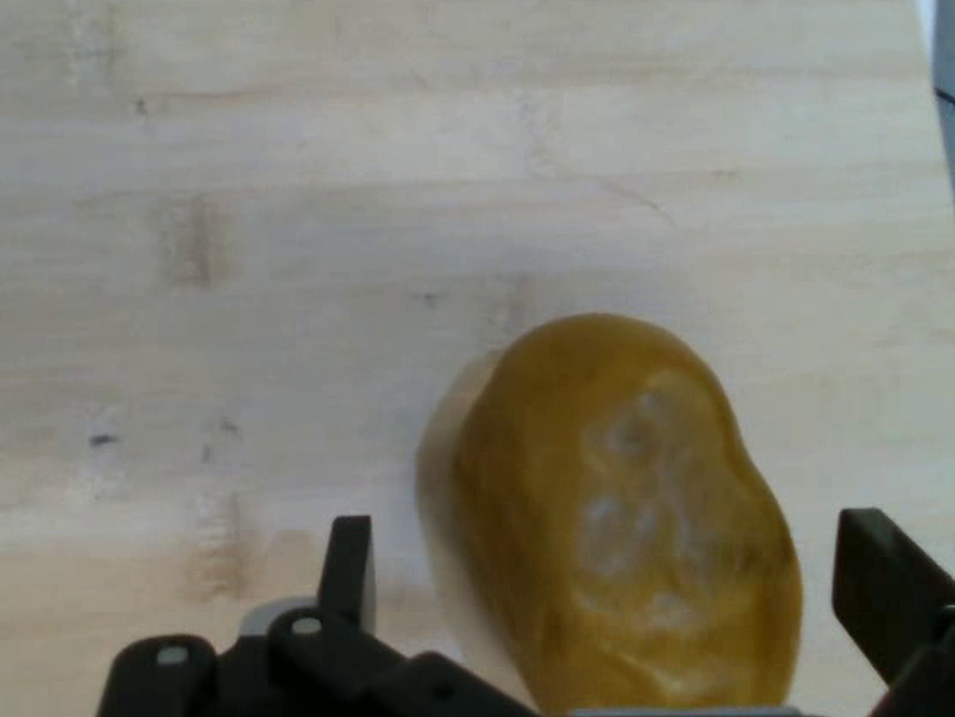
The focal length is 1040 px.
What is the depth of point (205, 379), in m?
0.240
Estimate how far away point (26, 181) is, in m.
0.242
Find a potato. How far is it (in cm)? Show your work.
Location: (632, 561)
Edges: (485, 597), (755, 468)
Apparent span = √((755 - 485)² + (597 - 468)²) = 299 px
Real span ≈ 6.1 cm
Distance = focal length × real span / apparent span = 1040 × 6.1 / 299 = 21.2 cm
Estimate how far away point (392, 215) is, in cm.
25.3
